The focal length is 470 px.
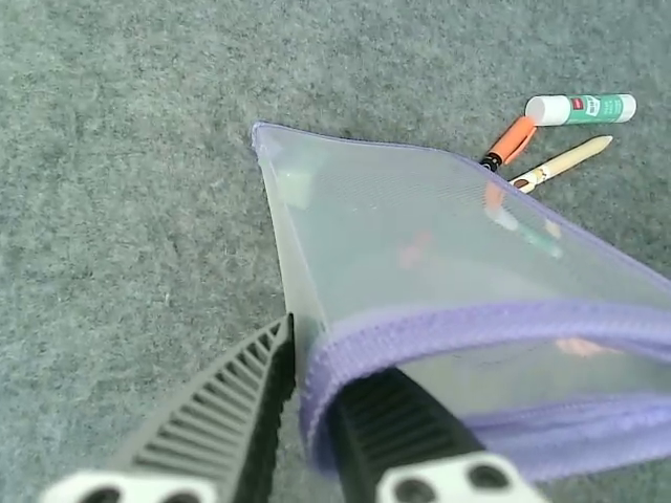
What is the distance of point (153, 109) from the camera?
0.264 meters

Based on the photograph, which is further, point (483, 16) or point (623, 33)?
point (623, 33)

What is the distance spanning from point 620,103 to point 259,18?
10.05 inches

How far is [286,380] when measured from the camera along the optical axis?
0.122 meters

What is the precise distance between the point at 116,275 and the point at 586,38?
14.48 inches

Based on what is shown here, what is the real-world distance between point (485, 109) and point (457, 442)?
11.26 inches

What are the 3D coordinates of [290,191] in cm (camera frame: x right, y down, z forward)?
(-1.8, -2.6, 20.1)

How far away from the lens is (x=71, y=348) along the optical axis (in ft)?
0.789

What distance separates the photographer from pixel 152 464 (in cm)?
8.1

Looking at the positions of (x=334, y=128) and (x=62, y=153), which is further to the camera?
(x=334, y=128)

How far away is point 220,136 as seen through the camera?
273mm

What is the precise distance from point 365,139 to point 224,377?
22.0 cm

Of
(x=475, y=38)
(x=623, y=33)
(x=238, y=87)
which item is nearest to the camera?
(x=238, y=87)

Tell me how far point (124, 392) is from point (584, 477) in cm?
29.4

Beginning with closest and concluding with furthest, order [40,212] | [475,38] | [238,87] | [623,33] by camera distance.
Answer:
[40,212] → [238,87] → [475,38] → [623,33]

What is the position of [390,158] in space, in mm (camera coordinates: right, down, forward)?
(32, -52, 265)

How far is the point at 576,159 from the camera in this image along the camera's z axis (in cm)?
33.6

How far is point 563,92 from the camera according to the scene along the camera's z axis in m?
0.347

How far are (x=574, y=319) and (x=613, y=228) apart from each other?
0.293 metres

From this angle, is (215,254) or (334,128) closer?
(215,254)

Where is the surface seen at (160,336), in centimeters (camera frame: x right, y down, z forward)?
(-9.2, 4.5, 25.3)

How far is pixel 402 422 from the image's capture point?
0.307ft

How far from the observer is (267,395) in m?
0.104
